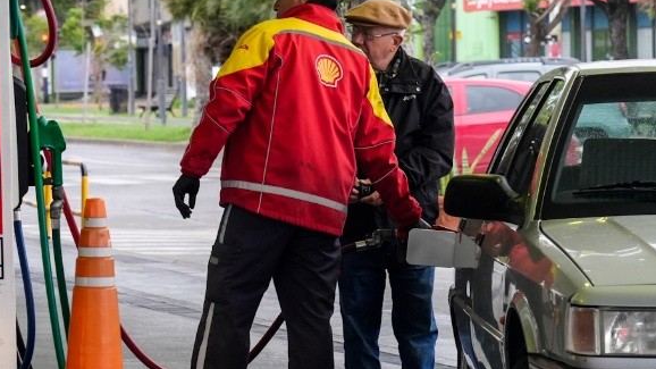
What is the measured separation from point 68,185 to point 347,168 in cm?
2099

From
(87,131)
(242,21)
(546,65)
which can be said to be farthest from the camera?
(87,131)

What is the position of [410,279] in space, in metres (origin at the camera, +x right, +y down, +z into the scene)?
(0.35, 0.41, 7.46)

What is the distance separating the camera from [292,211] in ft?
20.7

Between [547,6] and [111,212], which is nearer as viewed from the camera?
[111,212]

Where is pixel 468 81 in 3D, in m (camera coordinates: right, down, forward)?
(1.77, -1.30, 21.97)

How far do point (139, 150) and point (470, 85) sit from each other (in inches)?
804

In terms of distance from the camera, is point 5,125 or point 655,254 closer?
point 655,254

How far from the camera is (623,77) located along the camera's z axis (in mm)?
6174

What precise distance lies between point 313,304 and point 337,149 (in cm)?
59

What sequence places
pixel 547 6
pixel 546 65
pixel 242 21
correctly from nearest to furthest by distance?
pixel 546 65, pixel 242 21, pixel 547 6

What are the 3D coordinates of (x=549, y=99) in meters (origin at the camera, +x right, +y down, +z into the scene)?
(0.82, -0.32, 6.44)

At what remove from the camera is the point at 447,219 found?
52.3ft

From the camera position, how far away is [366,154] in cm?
666

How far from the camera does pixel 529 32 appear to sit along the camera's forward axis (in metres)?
60.8

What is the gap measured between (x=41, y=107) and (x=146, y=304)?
67350 mm

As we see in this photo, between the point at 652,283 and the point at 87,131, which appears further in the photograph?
the point at 87,131

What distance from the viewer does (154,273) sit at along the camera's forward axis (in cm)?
1548

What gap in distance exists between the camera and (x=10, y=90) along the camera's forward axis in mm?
6144

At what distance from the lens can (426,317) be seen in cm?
751

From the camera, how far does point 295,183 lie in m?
6.32

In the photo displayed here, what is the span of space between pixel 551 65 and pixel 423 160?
22.4 m

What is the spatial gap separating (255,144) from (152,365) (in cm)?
161
